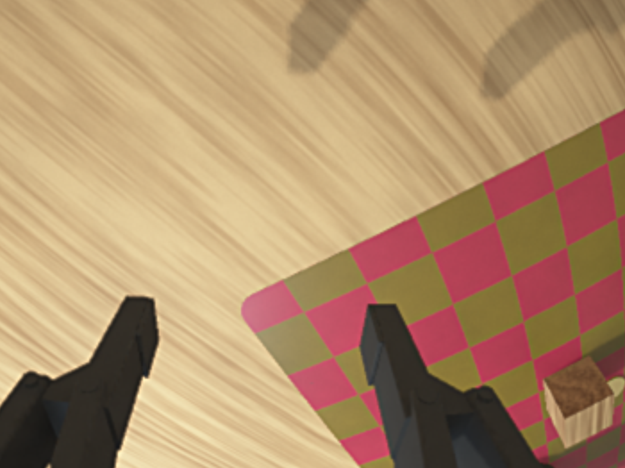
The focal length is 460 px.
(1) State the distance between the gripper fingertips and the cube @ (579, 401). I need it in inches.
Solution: 8.4 in
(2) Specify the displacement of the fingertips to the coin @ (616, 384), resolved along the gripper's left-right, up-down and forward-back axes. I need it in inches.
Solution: right: 9.8 in, down: 4.5 in, forward: 2.5 in
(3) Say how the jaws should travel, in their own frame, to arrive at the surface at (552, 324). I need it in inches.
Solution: right: 6.5 in, down: 2.3 in, forward: 2.7 in
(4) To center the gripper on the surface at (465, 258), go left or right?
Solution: right
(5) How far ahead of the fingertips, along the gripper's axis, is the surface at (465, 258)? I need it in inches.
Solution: 2.8 in
